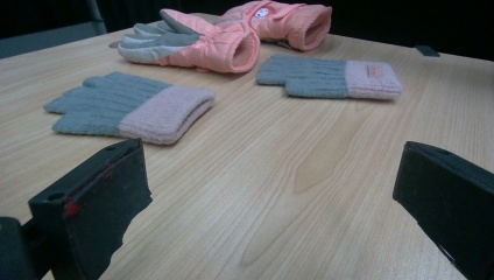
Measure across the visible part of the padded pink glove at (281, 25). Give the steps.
True size ~ 18.9 cm
Edge pixels: (217, 20), (328, 29)
Size in the image = sqrt((328 - 217)**2 + (29 - 20)**2) = 111 px
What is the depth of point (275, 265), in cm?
12.9
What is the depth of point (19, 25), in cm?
128.4
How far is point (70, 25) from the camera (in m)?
1.426
